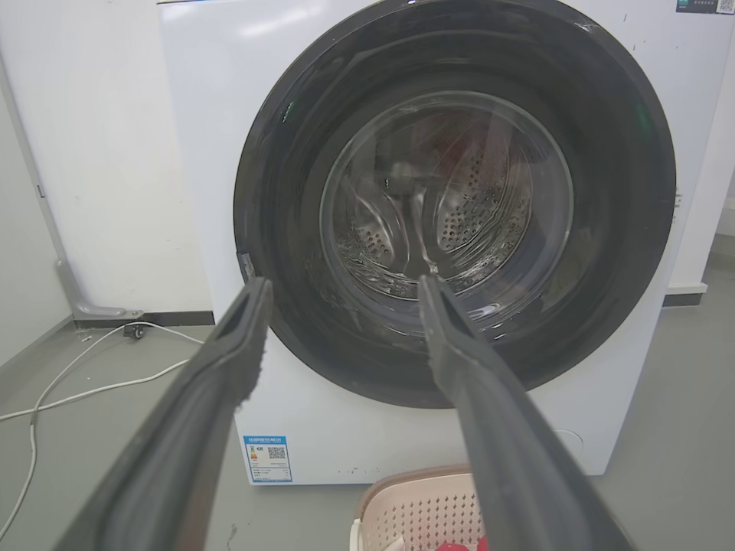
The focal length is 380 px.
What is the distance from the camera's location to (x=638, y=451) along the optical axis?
0.717 m

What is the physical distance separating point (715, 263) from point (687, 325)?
22.16 inches

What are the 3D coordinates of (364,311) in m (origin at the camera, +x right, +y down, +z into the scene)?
(-0.005, 0.050, 0.514)

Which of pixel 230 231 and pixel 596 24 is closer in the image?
pixel 596 24

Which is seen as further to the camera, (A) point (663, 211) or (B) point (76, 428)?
(B) point (76, 428)

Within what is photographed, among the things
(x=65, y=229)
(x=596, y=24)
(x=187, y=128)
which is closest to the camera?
(x=596, y=24)

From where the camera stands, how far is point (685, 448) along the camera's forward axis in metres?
0.715

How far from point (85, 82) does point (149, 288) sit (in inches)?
22.80

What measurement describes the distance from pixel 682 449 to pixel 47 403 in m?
1.382

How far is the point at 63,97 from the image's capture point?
0.886 metres

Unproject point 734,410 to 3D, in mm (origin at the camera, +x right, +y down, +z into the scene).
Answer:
(777, 287, 790)

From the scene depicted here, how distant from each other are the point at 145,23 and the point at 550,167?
0.943 metres

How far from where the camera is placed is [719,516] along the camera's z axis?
23.39 inches

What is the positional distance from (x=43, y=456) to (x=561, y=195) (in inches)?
41.45

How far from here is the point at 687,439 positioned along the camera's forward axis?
2.405ft

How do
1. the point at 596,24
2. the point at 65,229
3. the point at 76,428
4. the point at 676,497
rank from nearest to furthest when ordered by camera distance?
the point at 596,24 → the point at 676,497 → the point at 76,428 → the point at 65,229

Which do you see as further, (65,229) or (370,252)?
(65,229)

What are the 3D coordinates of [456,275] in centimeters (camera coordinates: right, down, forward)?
(12.7, 0.1, 54.4)

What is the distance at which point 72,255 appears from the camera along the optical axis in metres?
1.065

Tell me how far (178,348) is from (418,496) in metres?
0.823

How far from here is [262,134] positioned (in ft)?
1.240

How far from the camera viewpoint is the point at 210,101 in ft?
1.281

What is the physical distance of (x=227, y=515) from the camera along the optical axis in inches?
24.42
